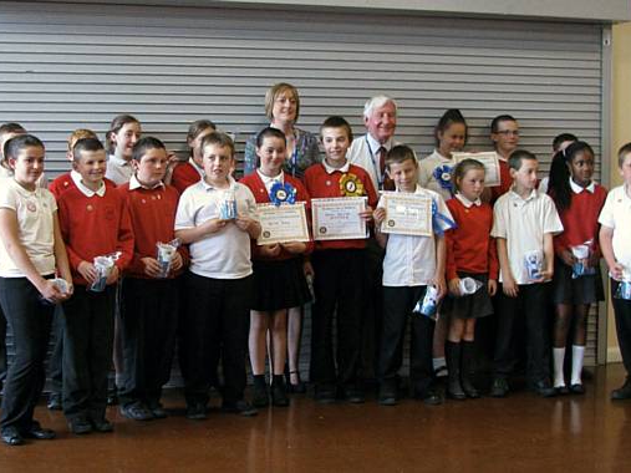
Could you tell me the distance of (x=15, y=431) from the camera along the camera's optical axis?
4.05 meters

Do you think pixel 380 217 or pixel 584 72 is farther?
pixel 584 72

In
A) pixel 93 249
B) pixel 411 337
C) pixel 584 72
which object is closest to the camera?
pixel 93 249

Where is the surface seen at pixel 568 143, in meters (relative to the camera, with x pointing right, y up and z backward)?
(1.68, 0.62, -5.80)

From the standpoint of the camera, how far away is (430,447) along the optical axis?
13.5 feet

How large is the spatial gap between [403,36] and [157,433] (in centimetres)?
312

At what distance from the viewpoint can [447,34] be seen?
5899 mm

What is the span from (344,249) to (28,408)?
191 centimetres

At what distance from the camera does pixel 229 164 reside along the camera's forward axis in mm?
4495

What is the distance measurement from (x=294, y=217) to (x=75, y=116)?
1.63 metres

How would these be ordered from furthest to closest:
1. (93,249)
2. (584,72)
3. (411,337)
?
(584,72)
(411,337)
(93,249)

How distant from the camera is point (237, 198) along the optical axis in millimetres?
4504

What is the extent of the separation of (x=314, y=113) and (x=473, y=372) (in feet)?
6.70

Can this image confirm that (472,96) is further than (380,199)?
Yes

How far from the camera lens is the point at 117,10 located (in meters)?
5.35

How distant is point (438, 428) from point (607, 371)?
6.78 feet

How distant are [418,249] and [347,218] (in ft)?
1.45

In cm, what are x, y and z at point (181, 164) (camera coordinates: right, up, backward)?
(-80, 43, -510)

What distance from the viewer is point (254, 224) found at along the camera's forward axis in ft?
14.8

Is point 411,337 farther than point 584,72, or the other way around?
point 584,72

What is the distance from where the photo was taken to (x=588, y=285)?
5.34 metres

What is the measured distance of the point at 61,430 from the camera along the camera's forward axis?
14.1 ft

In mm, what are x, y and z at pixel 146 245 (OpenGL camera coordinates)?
(-881, -49, -4460)
